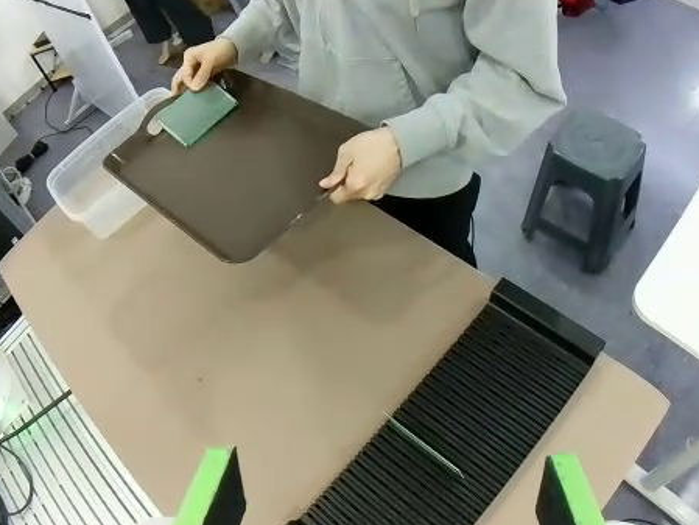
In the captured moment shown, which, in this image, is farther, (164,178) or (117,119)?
(117,119)

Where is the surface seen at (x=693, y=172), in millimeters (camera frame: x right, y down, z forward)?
(1366, -390, 1913)

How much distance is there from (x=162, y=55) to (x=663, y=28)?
9.122ft

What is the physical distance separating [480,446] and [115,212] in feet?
2.57

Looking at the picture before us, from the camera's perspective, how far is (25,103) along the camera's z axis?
3.13m

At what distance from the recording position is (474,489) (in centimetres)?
64.5

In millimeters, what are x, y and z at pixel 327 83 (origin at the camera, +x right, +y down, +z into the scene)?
(-36, -283, 847)

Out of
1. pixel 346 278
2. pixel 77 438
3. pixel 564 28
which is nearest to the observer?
pixel 346 278

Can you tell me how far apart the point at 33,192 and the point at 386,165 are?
2.56 meters

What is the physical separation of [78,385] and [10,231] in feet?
5.36

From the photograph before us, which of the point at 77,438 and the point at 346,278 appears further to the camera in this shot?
the point at 77,438

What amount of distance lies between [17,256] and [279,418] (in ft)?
2.45

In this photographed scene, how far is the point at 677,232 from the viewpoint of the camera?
2.664 feet

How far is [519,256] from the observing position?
6.129ft

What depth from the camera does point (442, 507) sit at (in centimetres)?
64.2

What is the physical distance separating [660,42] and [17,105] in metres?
3.80

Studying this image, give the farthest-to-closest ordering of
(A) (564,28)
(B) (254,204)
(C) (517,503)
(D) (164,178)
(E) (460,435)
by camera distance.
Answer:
1. (A) (564,28)
2. (D) (164,178)
3. (B) (254,204)
4. (E) (460,435)
5. (C) (517,503)

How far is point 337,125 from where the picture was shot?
81.0cm

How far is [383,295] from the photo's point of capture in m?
0.85

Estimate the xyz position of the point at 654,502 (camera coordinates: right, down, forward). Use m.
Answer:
(0.842, 0.652, 1.270)

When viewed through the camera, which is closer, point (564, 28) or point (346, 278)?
point (346, 278)

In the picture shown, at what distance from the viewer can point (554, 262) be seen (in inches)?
71.88

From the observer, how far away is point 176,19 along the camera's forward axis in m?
2.71
